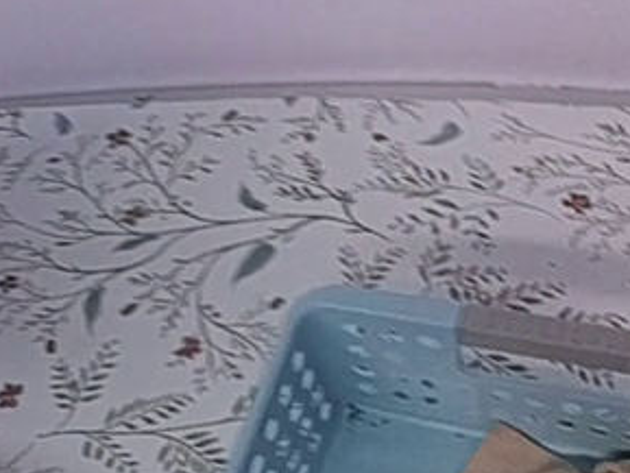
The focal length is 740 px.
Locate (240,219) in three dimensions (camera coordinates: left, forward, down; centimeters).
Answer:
(4.3, 42.6, -1.0)

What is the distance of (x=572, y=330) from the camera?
25.8 cm

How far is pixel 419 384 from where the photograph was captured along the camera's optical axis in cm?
30.4

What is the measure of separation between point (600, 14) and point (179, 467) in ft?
1.137

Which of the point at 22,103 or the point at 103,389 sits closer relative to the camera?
the point at 103,389

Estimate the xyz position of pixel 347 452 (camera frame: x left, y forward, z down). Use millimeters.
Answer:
(-16, 327, 97)

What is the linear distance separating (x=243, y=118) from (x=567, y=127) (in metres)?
0.204

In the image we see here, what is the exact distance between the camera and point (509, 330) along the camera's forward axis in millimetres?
262

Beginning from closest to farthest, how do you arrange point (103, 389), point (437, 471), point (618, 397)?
point (618, 397) < point (437, 471) < point (103, 389)

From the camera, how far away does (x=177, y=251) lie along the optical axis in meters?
0.421

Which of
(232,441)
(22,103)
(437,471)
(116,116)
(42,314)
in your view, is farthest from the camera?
(22,103)

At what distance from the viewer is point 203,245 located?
420mm

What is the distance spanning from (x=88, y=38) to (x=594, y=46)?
348 millimetres

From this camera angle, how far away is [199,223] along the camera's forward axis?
0.431 metres

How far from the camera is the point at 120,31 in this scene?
50.1 cm

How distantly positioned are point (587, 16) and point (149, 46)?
296 mm

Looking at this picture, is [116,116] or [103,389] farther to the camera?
[116,116]

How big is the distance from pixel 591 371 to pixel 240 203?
0.768 ft

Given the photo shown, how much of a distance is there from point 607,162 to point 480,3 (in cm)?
12.0

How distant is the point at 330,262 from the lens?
0.395 m

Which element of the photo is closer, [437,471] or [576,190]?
[437,471]

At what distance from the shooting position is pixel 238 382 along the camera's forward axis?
1.189ft

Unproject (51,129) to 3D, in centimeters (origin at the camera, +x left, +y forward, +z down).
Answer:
(19.1, 51.6, -7.9)
